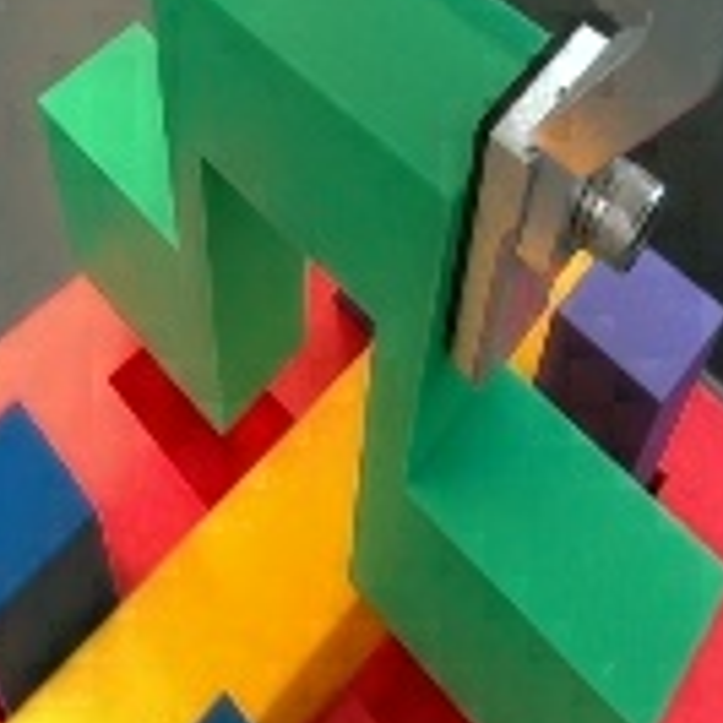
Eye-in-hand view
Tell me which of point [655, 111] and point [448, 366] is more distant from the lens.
point [448, 366]
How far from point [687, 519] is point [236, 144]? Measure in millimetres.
about 164 mm
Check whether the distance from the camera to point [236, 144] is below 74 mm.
no
